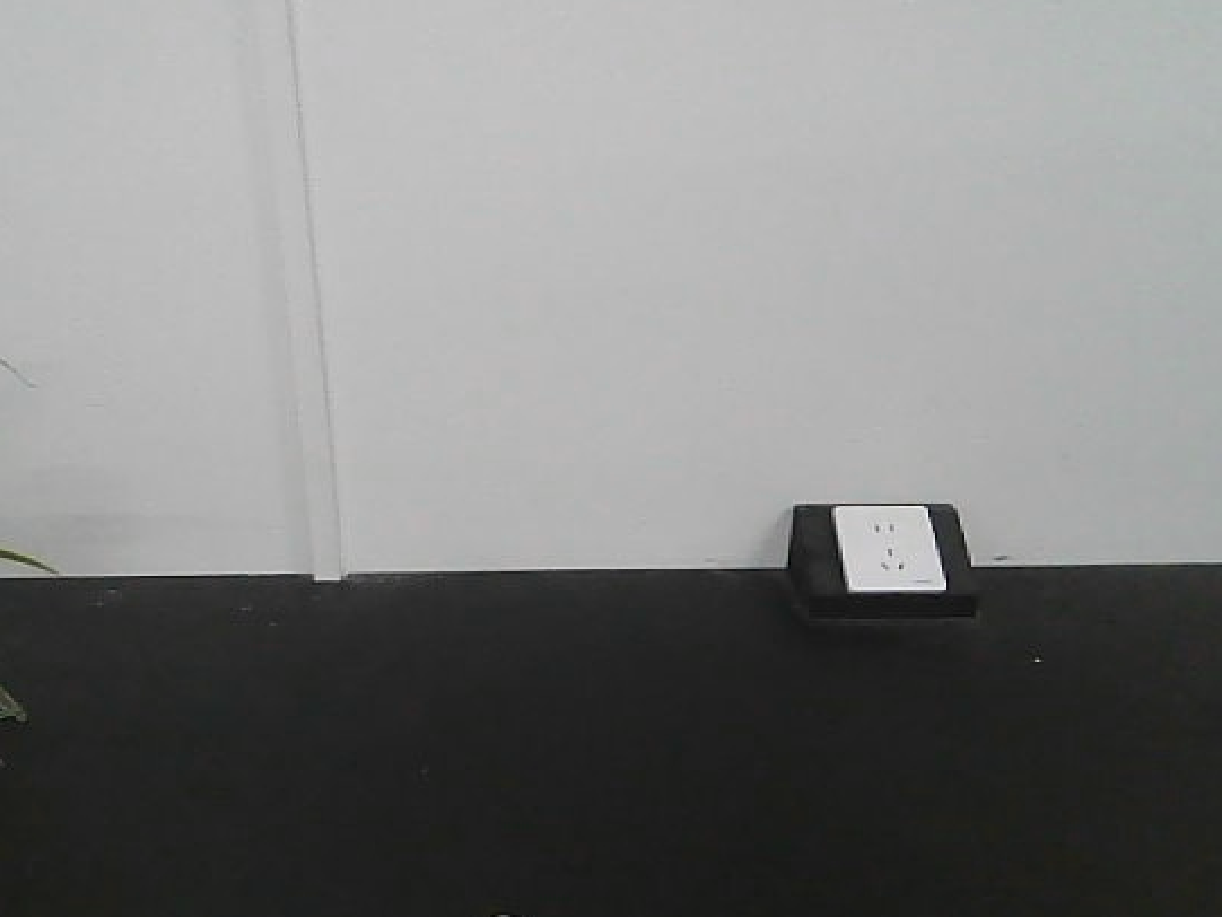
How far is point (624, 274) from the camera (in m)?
0.937
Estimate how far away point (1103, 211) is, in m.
0.923
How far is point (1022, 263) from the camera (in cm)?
94.5
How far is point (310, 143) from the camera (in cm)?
88.6
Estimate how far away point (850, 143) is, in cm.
89.9
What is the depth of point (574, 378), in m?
0.978
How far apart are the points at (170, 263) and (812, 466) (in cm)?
58.7
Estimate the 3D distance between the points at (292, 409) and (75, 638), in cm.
27.5
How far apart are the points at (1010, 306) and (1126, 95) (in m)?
0.182
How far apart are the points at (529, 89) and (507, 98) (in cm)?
1.9
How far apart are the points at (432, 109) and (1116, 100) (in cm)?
54.5
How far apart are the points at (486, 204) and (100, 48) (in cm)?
32.0
